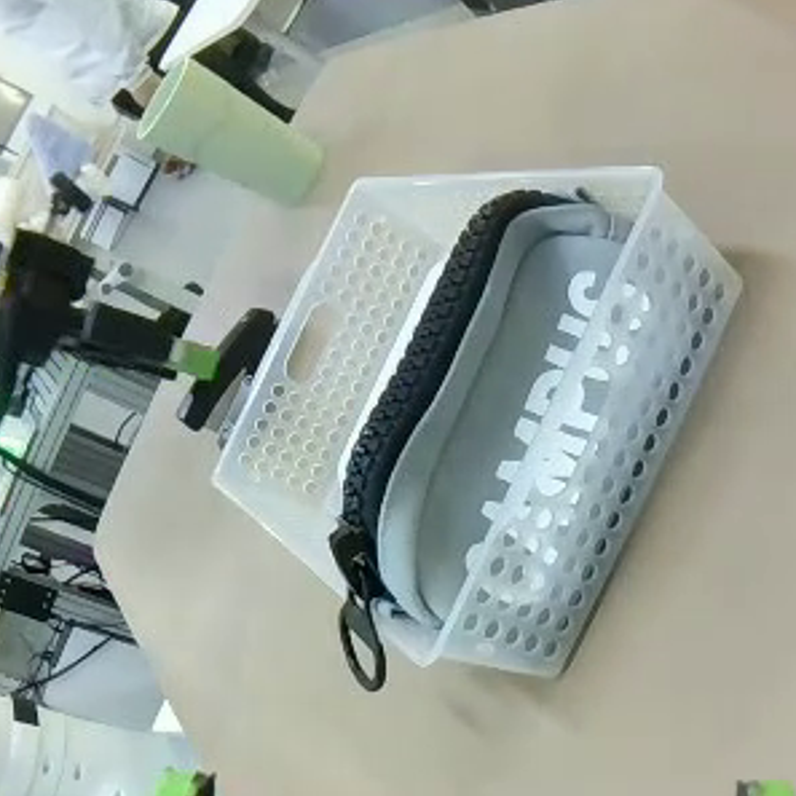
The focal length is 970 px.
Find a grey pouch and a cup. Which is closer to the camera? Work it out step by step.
Grey pouch: at (432, 440), depth ≈ 39.1 cm
Cup: at (202, 119), depth ≈ 79.6 cm
Depths: 39.1 < 79.6
Closer to the camera: grey pouch
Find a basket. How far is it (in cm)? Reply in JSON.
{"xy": [636, 344], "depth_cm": 37.3}
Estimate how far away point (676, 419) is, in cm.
39.8
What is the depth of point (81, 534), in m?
2.20
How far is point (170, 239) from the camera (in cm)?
429.7
